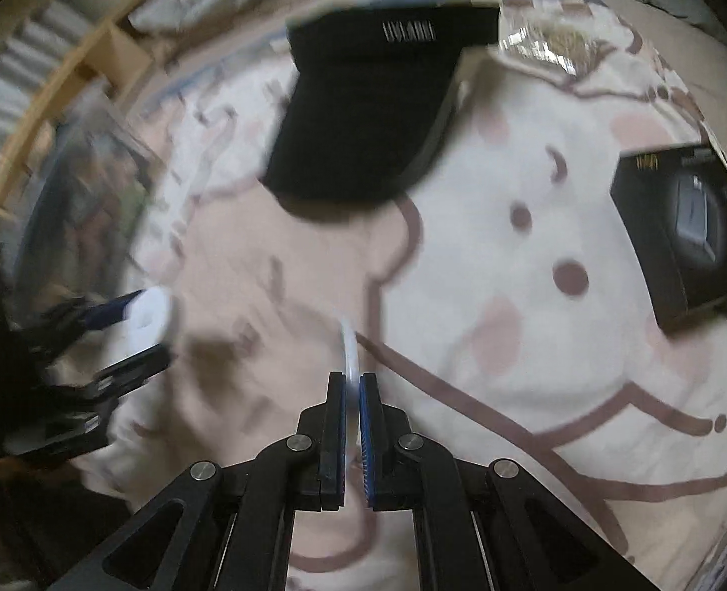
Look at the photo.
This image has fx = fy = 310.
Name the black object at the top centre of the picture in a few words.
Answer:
A black cap or visor
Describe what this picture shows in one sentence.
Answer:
A black gripper holds a thin white object above a cream, pink and brown patterned cloth, with a black cap or visor, a black box and a second gripper holding a white item also in view.
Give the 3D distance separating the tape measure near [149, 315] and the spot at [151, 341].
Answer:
0.021 metres.
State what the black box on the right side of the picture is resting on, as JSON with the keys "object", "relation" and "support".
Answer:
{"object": "black box", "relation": "on", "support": "patterned cloth"}
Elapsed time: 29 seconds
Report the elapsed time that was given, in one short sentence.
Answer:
The elapsed time is 29 seconds.
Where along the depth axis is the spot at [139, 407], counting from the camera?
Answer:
0.257 metres.
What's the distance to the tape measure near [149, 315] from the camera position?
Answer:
0.176 metres.
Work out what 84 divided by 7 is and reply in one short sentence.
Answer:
84 divided by 7 is 12.
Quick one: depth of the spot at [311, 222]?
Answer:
0.234 metres.
